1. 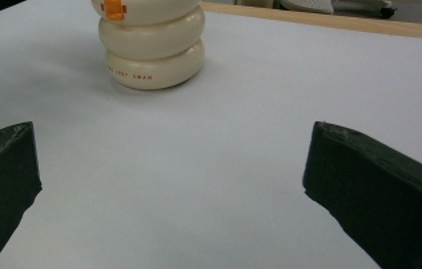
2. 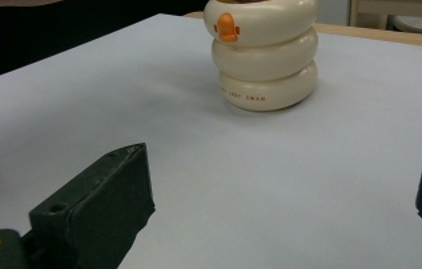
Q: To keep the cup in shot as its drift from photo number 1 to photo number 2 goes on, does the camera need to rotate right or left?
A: Right
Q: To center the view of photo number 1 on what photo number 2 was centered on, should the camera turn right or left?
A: Left
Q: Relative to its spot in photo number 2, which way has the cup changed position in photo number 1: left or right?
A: Left
